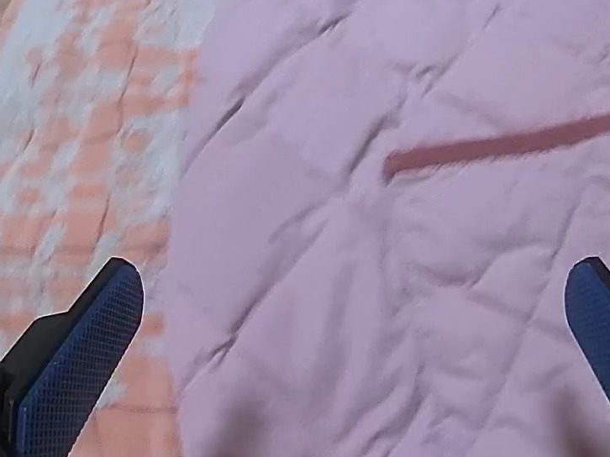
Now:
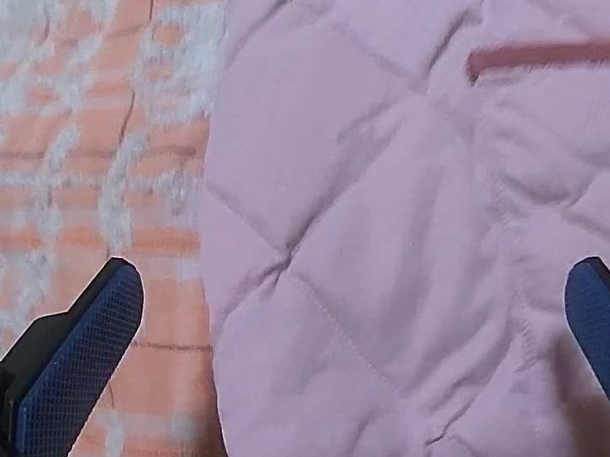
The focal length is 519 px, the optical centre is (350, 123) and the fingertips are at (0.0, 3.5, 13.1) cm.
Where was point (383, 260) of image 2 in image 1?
[308, 339]
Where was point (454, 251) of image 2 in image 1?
[367, 330]
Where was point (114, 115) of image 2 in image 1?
[93, 215]
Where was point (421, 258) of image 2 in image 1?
[339, 337]
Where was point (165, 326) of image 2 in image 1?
[140, 392]
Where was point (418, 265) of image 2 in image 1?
[336, 343]
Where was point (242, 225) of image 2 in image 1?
[196, 312]
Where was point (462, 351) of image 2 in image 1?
[377, 410]
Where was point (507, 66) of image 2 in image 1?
[419, 166]
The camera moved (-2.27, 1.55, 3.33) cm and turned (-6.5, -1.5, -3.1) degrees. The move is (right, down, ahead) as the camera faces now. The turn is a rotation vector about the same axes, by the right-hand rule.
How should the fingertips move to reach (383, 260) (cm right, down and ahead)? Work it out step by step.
In image 1: (308, 339)
Lens distortion: too large to triangulate
Depth by eye ~ 14.2 cm
Right of the camera = (x - centre x) * depth / focal length = (383 - 350) * 14.2 / 519 = 0.9 cm
Down from the camera = (y - centre y) * depth / focal length = (260 - 123) * 14.2 / 519 = 3.7 cm
Offset = (right, down, depth) - fingertips = (0.9, 3.7, 14.2) - (0.0, 3.5, 13.1) = (0.9, 0.2, 1.1) cm
Would closing now pinch that exact spot? maybe
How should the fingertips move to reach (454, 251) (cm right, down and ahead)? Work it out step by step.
In image 1: (367, 330)
Lens distortion: small
Without the rotation = (367, 330) rotated by (6.5, 1.5, 3.1) degrees = (370, 266)
Parallax in x = 370 - 454 = -84 px
Pixels from centre = 370 - 350 = 20 px
Depth = (focal length * move right - pixels from centre * move ahead) / parallax = (519 * (-2.27) - 20 * 3.33) / (-84) = (-1178.13 - 66.6) / (-84) = -1244.73 / (-84) = 14.8 cm
Right of the camera ~ 3.1 cm
Down from the camera ~ 3.8 cm
Offset = (right, down, depth) - fingertips = (3.1, 3.8, 14.8) - (0.0, 3.5, 13.1) = (3.1, 0.3, 1.7) cm
Would closing now pinch that exact spot? no
